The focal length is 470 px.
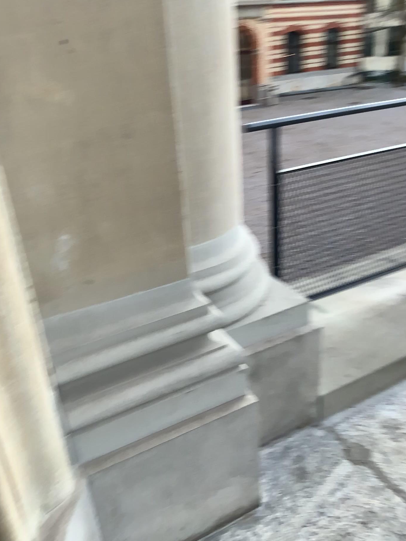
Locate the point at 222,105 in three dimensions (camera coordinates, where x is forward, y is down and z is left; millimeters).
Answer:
(1411, -496, -59)

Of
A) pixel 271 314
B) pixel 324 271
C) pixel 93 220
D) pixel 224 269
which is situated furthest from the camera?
pixel 324 271

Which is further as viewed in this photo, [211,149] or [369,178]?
[369,178]

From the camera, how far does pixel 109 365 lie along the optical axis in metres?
1.27

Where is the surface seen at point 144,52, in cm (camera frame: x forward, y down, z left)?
(105, -49, 13)

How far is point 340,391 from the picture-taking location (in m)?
1.97

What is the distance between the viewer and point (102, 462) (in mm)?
1282

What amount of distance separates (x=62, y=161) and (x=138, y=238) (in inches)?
10.8

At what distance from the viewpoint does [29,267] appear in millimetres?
1021

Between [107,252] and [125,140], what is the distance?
0.28 m

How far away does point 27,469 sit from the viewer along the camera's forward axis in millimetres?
1026

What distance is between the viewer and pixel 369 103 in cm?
197

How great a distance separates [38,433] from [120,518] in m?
0.50

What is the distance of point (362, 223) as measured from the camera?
2254 millimetres

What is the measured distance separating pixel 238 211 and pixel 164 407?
0.67 meters

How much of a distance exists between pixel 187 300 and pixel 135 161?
426 millimetres

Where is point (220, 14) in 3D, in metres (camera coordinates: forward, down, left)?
(1.31, -0.71, -0.05)

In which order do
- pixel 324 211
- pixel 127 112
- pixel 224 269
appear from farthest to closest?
pixel 324 211 > pixel 224 269 > pixel 127 112

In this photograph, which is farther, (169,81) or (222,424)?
(222,424)

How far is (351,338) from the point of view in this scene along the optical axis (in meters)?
2.25

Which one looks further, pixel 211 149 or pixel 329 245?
pixel 329 245

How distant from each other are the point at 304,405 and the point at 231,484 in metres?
0.48

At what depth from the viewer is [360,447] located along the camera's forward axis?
1.86m
